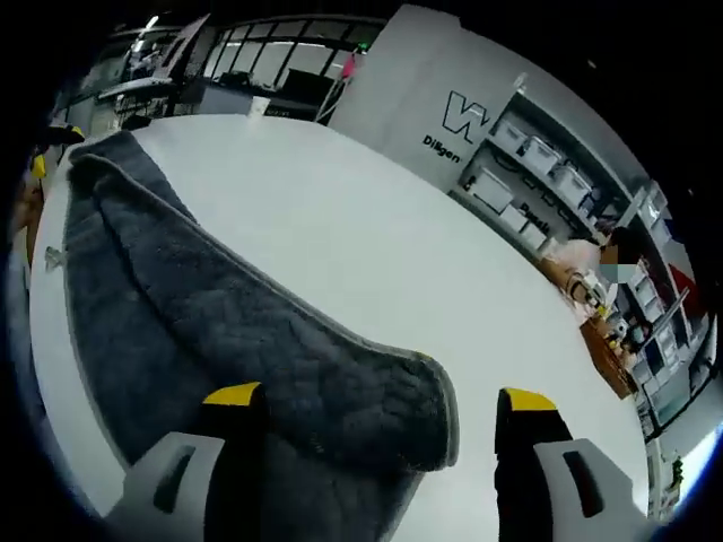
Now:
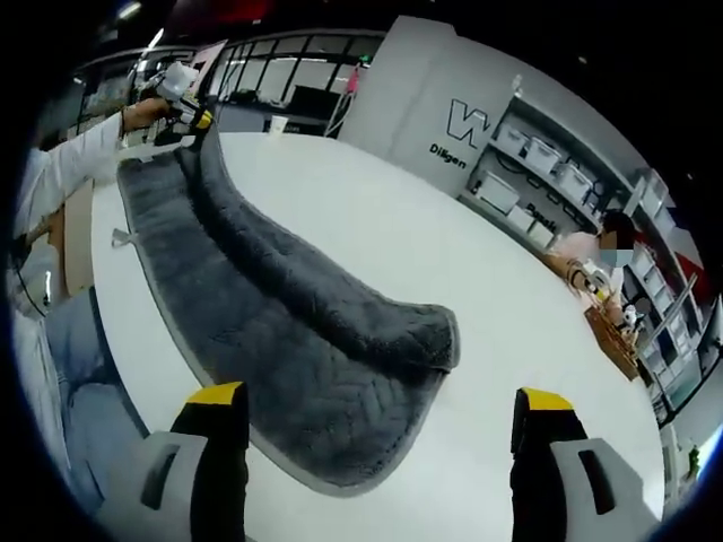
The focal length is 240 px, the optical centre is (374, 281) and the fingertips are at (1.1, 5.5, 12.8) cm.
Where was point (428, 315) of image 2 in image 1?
[415, 377]
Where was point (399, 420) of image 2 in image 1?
[367, 530]
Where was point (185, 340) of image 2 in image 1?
[101, 414]
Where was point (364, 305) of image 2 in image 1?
[320, 377]
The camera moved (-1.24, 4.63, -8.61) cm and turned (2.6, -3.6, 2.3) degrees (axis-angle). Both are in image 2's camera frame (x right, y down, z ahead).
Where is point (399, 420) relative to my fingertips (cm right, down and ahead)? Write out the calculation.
Match in image 1: (367, 530)
Lens distortion: too large to triangulate
Depth by eye ≈ 16.4 cm
Right of the camera ≈ 2.0 cm
Down from the camera ≈ 10.9 cm
Offset = (right, down, depth) - fingertips = (2.0, 10.9, 16.4) - (1.1, 5.5, 12.8) = (0.9, 5.4, 3.6) cm
Would closing now pinch that exact spot? no
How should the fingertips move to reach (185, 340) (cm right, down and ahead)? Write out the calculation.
Match in image 1: (101, 414)
Lens distortion: too large to triangulate
Depth by eye ≈ 14.0 cm
Right of the camera ≈ -14.7 cm
Down from the camera ≈ 4.6 cm
Offset = (right, down, depth) - fingertips = (-14.7, 4.6, 14.0) - (1.1, 5.5, 12.8) = (-15.8, -0.9, 1.2) cm
Would closing now pinch that exact spot? no
